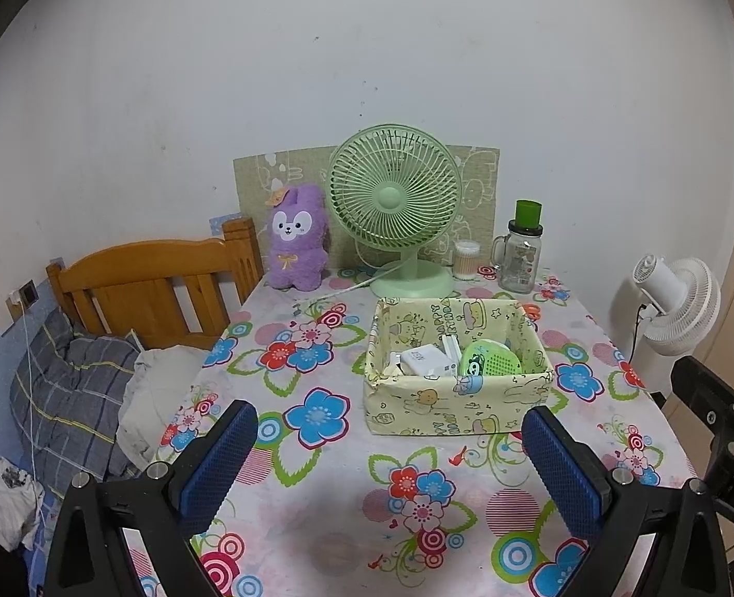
the cotton-swab tub seen at (466, 259) distance from lens (cm): 65.8
depth to the pale yellow fabric box seen at (436, 411) (cm): 30.9
the green cup seen at (529, 213) distance to camera (cm): 54.0
the pale yellow fabric box seen at (436, 411) distance from the white charger block seen at (422, 360) (cm): 6.1
the spot at pixel (255, 203) depth (cm): 70.0
the green desk fan seen at (397, 214) compared to the wooden bed headboard seen at (145, 292), nearer: green desk fan
